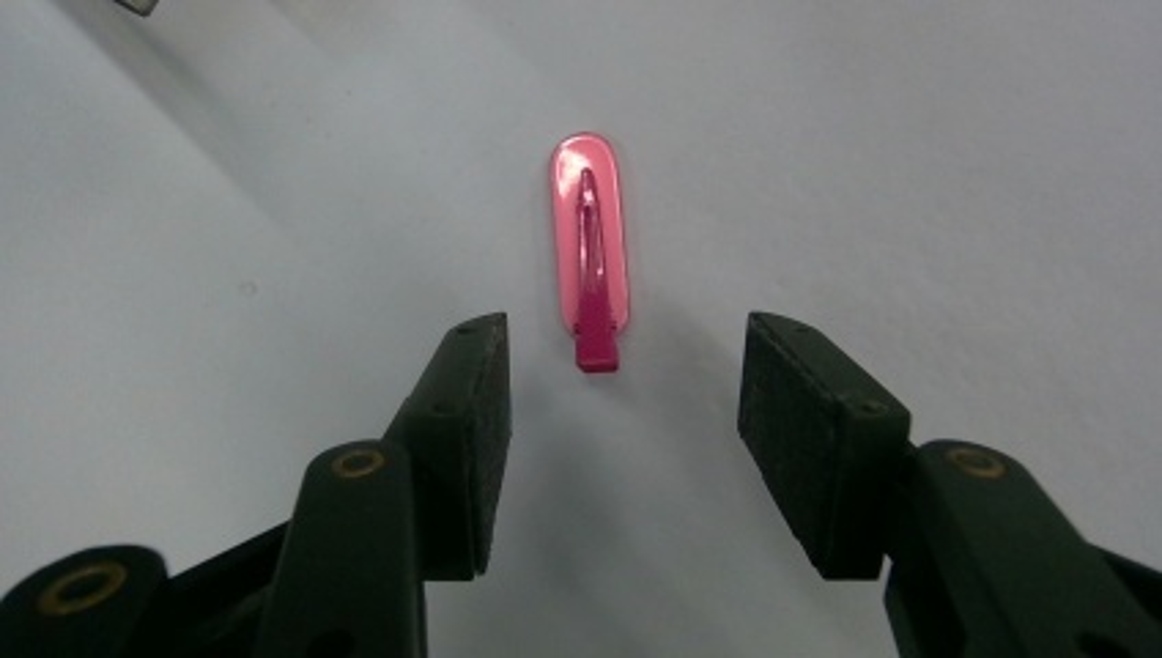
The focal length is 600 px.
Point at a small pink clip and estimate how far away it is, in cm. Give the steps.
Position in the image: (582, 171)
Edges: (581, 135), (599, 370)
Size in pixels = √((599 − 581)² + (370 − 135)²) = 236 px
Physical size ≈ 5.1 cm
Depth = focal length × physical size ÷ size in pixels = 600 × 5.1 ÷ 236 = 13.0 cm
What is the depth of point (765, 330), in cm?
9.1
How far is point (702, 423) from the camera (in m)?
0.131
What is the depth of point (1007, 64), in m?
0.126
